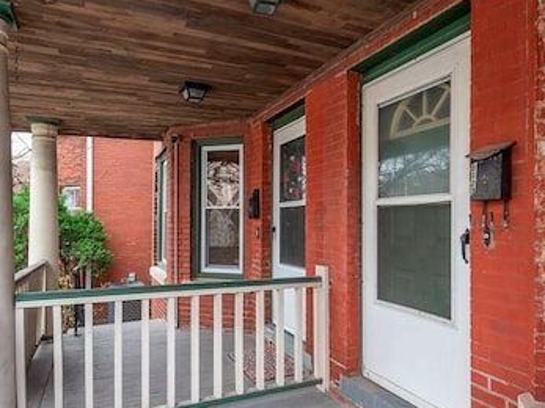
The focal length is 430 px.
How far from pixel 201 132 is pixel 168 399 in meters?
3.37

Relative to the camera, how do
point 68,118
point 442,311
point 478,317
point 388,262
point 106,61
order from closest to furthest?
1. point 478,317
2. point 442,311
3. point 388,262
4. point 106,61
5. point 68,118

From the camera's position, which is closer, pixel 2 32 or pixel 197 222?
pixel 2 32

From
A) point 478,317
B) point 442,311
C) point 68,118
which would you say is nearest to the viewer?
point 478,317

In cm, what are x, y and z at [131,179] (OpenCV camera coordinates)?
(-334, -56, 1058)

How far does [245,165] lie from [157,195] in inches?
101

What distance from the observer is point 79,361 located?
3.99 metres

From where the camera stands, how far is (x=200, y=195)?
5.46 meters

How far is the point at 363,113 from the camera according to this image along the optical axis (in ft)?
9.73

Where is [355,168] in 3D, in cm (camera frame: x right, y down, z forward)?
(59, -24, 295)

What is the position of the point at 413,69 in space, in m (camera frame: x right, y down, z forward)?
(0.85, -0.79, 2.52)

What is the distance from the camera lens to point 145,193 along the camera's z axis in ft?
34.6

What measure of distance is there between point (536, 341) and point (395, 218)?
1.19 metres

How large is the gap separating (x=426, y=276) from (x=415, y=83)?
1136mm

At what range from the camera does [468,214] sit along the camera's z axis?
207cm

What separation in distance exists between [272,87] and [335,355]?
2292 millimetres

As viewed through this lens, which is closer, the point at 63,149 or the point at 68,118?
the point at 68,118

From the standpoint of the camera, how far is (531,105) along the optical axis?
1.64m

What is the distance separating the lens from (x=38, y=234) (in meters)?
5.06

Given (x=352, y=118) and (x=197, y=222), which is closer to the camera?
(x=352, y=118)

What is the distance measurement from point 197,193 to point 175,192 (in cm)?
27

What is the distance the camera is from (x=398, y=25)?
8.00ft

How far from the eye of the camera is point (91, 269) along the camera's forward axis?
9.55 metres
